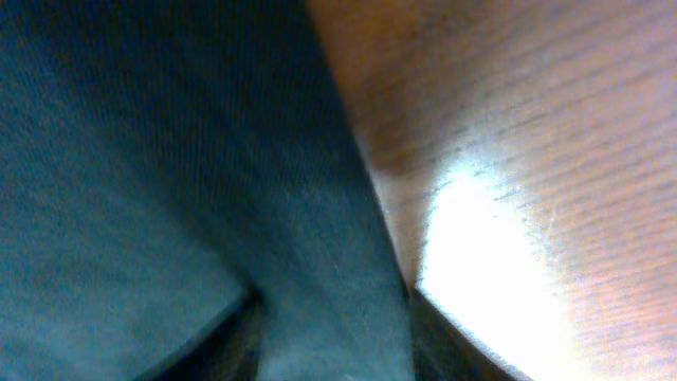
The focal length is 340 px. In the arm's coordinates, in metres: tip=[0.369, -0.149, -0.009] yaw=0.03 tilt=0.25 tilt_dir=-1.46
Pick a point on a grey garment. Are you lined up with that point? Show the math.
Grey garment: pixel (180, 151)
Spot straight below the gripper: (334, 306)
Error right in the picture ~ -0.029 m
Error up in the picture ~ 0.051 m
Picture right, in the arm's axes = (cos(yaw), sin(yaw)) = (cos(0.03), sin(0.03)) = (1.000, 0.030)
Picture up, in the arm's axes = (-sin(yaw), cos(yaw)) = (-0.030, 1.000)
Move = error right * picture right + error up * picture up = -0.029 * (1.000, 0.030) + 0.051 * (-0.030, 1.000) = (-0.031, 0.050) m
New position = tip + move = (0.369, -0.149) + (-0.031, 0.050) = (0.338, -0.099) m
Distance to move = sqrt((-0.031)**2 + 0.050**2) = 0.059 m
Lined up (within 0.02 m)? 0.059 >= 0.02, so no
